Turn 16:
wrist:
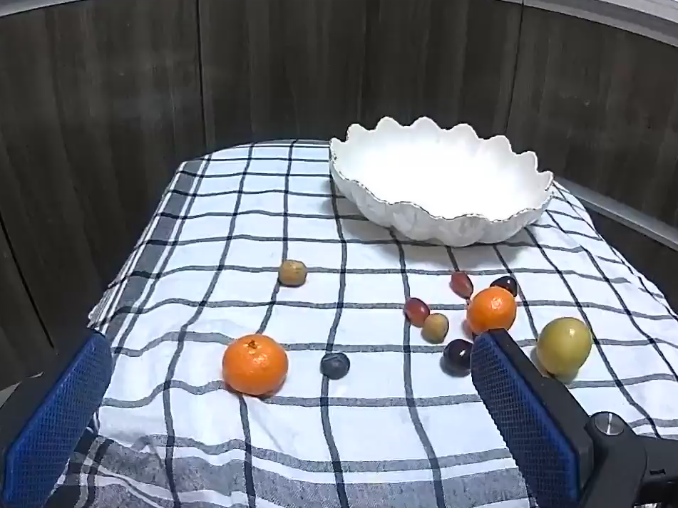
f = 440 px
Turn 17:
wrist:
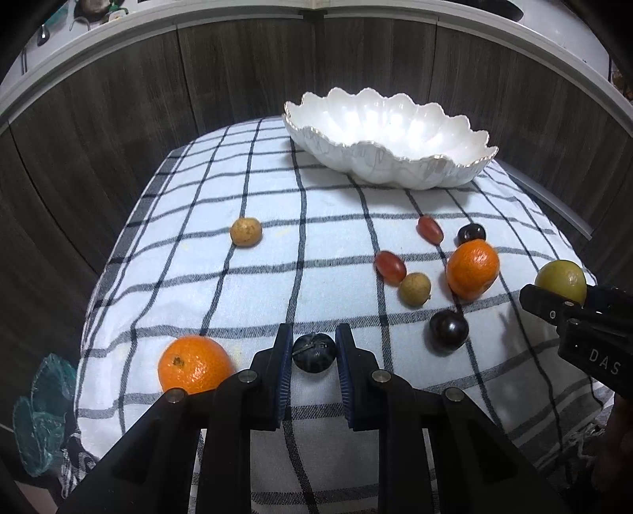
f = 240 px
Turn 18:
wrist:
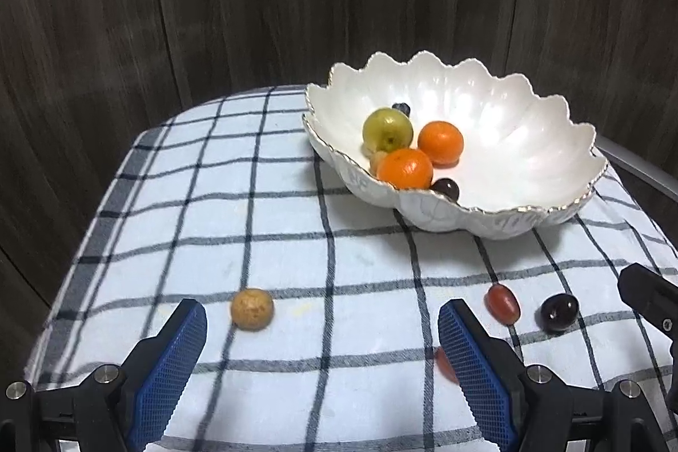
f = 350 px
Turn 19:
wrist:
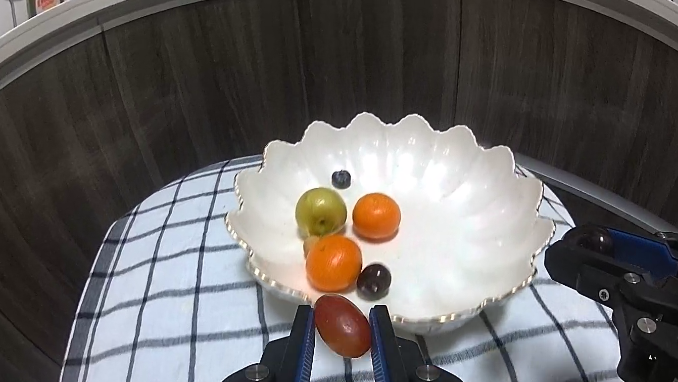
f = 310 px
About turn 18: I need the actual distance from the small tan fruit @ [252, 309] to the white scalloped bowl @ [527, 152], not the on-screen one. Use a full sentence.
As the crow flies, the small tan fruit @ [252, 309] to the white scalloped bowl @ [527, 152] is 31.8 centimeters.
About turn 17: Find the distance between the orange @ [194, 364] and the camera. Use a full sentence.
In camera coordinates, the orange @ [194, 364] has a depth of 10.9 centimeters.
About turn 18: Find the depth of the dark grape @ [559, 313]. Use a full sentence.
The z-distance from the camera to the dark grape @ [559, 313] is 18.2 centimeters.
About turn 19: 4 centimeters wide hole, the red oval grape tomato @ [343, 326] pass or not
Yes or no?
Yes
